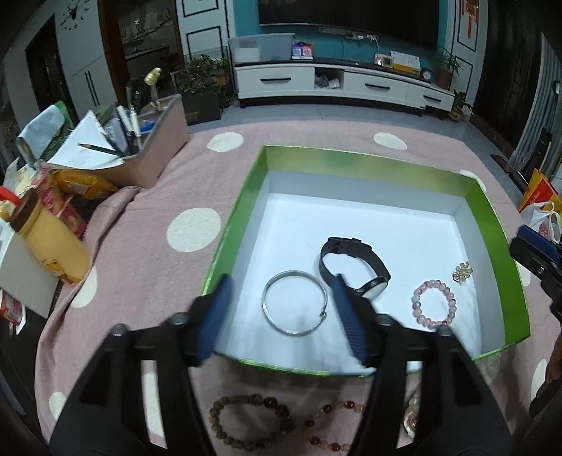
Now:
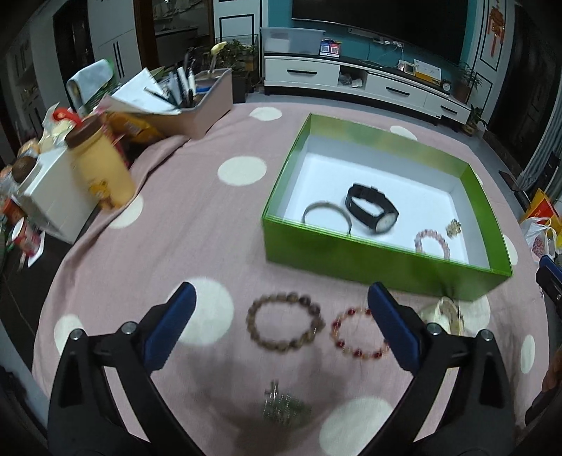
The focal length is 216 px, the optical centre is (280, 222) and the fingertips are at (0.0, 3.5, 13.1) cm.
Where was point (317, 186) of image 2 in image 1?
[283, 243]
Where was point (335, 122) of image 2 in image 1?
[298, 152]
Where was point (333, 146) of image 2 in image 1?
[301, 181]
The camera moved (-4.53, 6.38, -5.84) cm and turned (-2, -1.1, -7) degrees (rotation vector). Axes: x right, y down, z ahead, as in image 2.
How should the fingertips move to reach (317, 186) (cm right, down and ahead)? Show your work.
Match in image 1: (283, 243)
Lens distortion: small
Without the rotation = (283, 243) rotated by (2, 1.1, 7) degrees = (285, 236)
Parallax in y = 236 − 186 = 50 px
Pixels from centre = 236 − 222 = 14 px
Depth = (focal length × move down − pixels from centre × move ahead) / parallax = (216 × 6.38 − 14 × (-5.84)) / 50 = (1378.08 − (-81.76)) / 50 = 1459.84 / 50 = 29.2 cm
Right of the camera ≈ 5.1 cm
Down from the camera ≈ -5.0 cm
Offset = (right, down, depth) − fingertips = (5.1, -5.0, 29.2) − (0.0, 3.5, 13.1) = (5.1, -8.5, 16.1) cm
Is that point where the fingertips would close? no
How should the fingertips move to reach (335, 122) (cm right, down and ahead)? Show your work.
Match in image 1: (298, 152)
Lens distortion: too large to triangulate
Estimated depth ≈ 27.9 cm
Right of the camera ≈ 7.8 cm
Down from the camera ≈ -14.3 cm
Offset = (right, down, depth) − fingertips = (7.8, -14.3, 27.9) − (0.0, 3.5, 13.1) = (7.8, -17.8, 14.8) cm
Is that point where the fingertips would close? no
